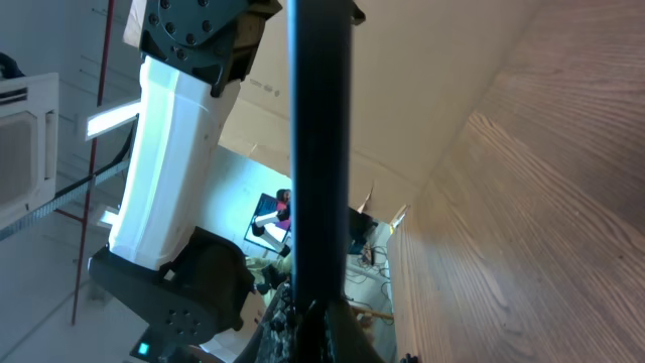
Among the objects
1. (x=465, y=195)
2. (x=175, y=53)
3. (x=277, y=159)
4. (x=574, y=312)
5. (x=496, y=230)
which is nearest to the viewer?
(x=175, y=53)

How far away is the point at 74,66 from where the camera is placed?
9.928 feet

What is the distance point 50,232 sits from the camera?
3510mm

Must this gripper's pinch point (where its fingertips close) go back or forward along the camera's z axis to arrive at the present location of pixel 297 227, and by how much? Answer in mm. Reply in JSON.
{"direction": "back", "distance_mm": 25}

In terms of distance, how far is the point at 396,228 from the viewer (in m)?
0.879

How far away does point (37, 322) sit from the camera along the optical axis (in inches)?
152.56

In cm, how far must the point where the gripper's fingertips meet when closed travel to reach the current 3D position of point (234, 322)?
26.3

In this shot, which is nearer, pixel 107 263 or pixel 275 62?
pixel 107 263

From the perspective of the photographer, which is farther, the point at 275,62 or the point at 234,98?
the point at 275,62

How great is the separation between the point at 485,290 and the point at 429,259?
0.598 ft

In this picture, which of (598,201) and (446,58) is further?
(446,58)

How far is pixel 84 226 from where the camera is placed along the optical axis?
3.859m

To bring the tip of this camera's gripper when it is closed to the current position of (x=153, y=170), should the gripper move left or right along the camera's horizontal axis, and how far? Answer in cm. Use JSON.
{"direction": "left", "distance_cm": 12.6}

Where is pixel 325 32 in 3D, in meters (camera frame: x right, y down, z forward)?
(0.001, -0.026, 0.058)

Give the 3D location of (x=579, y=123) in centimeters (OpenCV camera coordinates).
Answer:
(34.3, -7.5, 42.6)

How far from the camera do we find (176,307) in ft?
0.939

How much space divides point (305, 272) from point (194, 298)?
0.256 m

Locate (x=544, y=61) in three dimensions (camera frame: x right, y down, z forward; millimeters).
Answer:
(392, -208, 564)

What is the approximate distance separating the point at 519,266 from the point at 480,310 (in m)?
0.083

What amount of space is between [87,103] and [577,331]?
162.39 inches

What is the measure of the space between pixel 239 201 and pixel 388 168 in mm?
3387

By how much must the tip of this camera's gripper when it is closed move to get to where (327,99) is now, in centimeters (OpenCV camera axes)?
(0.2, -5.0, -3.3)

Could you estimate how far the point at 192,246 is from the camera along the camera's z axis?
0.344 m

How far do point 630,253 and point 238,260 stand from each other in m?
0.386

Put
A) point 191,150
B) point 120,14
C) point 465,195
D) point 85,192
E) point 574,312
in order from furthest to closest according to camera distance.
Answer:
point 85,192
point 120,14
point 465,195
point 574,312
point 191,150

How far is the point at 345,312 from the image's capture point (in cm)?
7.2

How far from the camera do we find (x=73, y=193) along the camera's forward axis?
319.5 cm
